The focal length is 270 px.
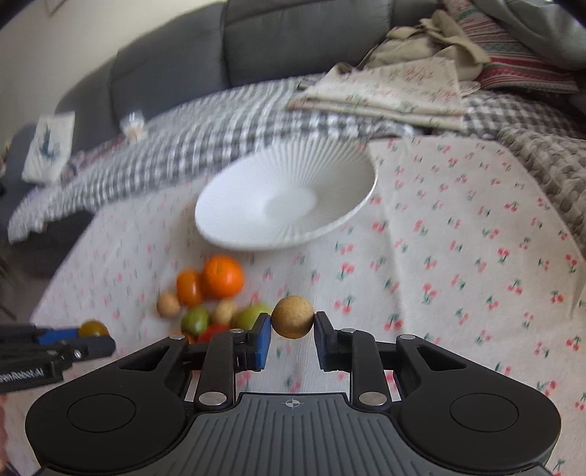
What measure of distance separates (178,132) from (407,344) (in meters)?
0.590

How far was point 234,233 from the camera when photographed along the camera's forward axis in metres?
0.283

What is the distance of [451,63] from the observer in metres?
0.374

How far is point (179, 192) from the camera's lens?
44.6 cm

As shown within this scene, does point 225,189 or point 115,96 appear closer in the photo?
point 225,189

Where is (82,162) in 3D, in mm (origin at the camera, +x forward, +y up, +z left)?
(785, 353, 822)

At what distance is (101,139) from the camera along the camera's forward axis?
958mm

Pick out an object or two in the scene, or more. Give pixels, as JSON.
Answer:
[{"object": "pale cream wall", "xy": [55, 43]}]

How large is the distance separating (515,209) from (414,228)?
0.404ft

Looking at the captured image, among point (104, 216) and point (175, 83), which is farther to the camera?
point (175, 83)

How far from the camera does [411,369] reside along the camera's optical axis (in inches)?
2.75

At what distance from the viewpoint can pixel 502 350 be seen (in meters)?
0.150

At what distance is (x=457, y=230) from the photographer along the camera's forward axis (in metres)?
0.240

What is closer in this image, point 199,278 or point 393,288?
point 393,288

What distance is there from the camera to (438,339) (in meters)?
0.177

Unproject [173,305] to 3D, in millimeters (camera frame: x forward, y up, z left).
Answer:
(251, -52, 120)

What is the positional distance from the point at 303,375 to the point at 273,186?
252 mm

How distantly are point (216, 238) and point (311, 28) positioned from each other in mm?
790
